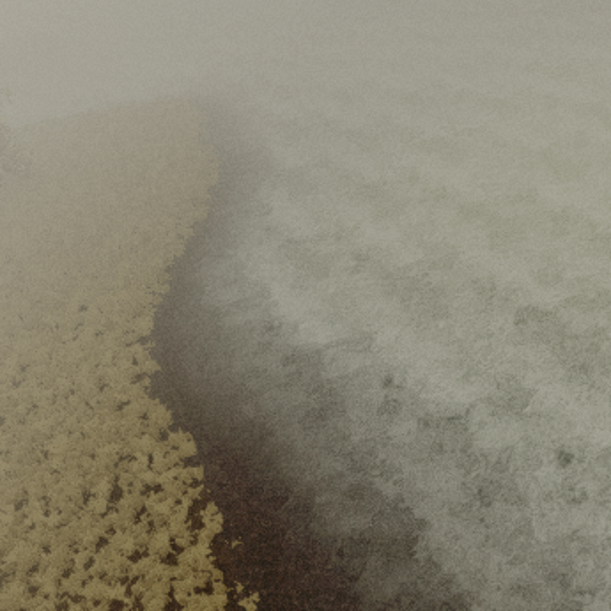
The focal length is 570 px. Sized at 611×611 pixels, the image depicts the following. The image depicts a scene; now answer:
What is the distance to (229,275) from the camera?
900 inches

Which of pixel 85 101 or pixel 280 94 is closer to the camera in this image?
pixel 280 94

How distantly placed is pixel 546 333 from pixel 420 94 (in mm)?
22239

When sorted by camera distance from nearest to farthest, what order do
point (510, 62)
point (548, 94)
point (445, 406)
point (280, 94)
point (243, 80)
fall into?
point (445, 406), point (548, 94), point (510, 62), point (280, 94), point (243, 80)

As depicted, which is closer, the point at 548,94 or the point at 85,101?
the point at 548,94

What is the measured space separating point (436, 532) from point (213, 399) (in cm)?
782

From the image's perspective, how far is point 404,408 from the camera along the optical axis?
15538 mm

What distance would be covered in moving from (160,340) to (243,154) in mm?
15899

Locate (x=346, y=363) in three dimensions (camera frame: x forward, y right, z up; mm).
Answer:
(17426, 1225, -1889)

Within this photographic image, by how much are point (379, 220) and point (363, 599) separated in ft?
54.0

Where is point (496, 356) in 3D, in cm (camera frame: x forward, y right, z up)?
(1669, 552, -160)

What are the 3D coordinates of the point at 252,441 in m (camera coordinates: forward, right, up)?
(15.33, -1.49, -3.85)

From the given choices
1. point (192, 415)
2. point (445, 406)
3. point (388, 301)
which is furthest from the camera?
point (388, 301)

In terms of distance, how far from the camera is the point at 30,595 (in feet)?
40.7

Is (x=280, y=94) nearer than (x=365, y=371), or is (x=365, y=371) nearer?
(x=365, y=371)

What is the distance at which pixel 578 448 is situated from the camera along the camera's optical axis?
44.7 ft

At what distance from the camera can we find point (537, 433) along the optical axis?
14185 millimetres

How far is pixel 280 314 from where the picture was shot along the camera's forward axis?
66.1 ft

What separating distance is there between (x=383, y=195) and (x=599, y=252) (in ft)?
30.7

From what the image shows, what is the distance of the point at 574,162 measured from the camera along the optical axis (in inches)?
1013
